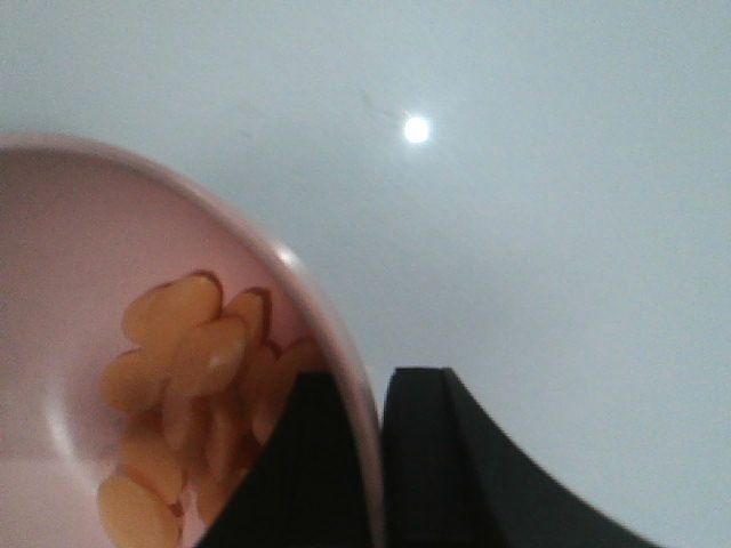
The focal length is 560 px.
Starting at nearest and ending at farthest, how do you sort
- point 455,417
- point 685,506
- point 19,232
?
point 455,417 → point 19,232 → point 685,506

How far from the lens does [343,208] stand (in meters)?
0.286

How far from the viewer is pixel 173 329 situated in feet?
0.477

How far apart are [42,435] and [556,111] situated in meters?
0.267

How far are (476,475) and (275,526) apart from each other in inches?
1.12

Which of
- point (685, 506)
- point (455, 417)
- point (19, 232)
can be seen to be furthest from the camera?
point (685, 506)

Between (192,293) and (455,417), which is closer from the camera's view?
(455,417)

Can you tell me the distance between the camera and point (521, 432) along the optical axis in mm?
266

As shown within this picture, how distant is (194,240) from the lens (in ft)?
0.458

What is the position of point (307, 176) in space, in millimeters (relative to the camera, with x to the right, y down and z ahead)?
(-28, -43, 286)

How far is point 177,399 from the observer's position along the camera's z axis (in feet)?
0.477

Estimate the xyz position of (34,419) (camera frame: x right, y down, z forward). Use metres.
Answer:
(-0.089, 0.043, 0.155)

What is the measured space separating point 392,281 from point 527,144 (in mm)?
100

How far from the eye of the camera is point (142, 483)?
0.151m

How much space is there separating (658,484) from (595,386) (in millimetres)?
49

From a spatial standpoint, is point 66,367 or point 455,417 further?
point 66,367

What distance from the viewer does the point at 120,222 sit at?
0.448 ft

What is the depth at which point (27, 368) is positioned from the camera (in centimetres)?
15.4

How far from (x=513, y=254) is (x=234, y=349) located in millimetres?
180

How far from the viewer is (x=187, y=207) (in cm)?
13.4

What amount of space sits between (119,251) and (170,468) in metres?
0.058

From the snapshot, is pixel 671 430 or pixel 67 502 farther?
pixel 671 430

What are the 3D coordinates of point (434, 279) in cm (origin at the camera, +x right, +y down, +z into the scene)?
(3.6, 0.9, 28.2)
